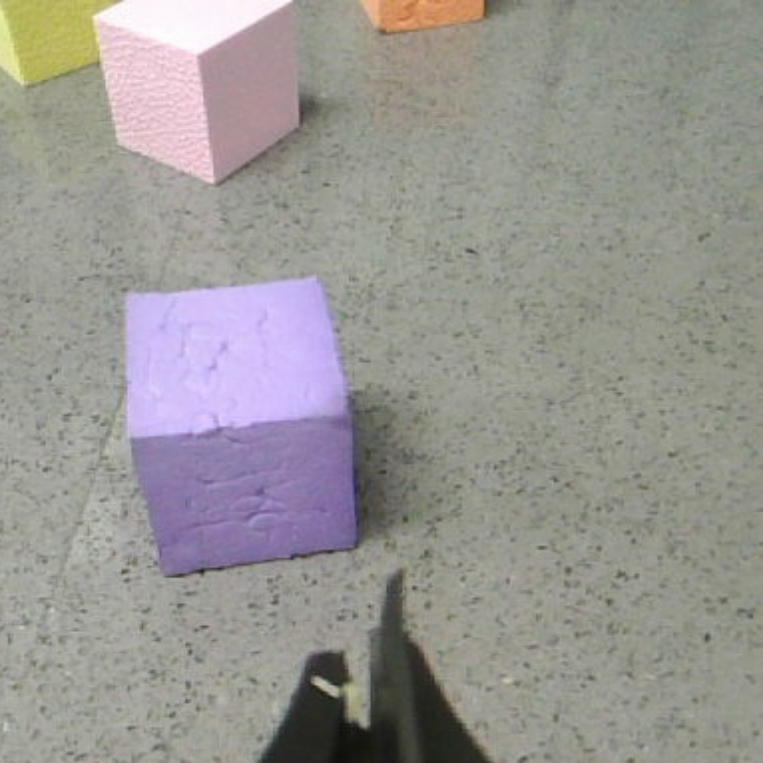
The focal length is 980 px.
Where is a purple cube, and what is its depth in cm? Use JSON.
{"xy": [242, 433], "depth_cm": 25.6}
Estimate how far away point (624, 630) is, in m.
0.276
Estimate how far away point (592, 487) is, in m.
0.312
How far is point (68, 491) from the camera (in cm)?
31.8
